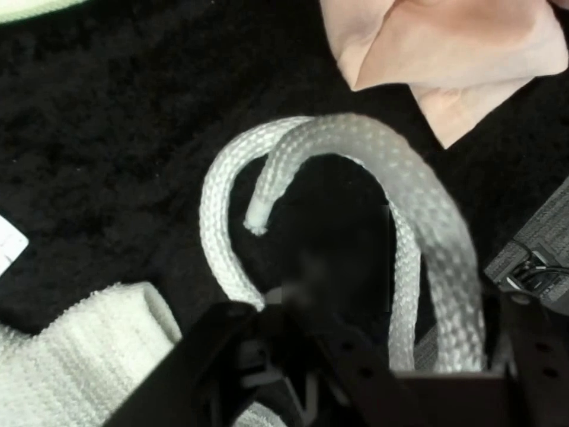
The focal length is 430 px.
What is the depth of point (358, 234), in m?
0.233
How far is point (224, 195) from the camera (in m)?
0.216
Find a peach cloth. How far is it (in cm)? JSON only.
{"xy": [461, 48], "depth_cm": 18.0}
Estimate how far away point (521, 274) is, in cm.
129.2
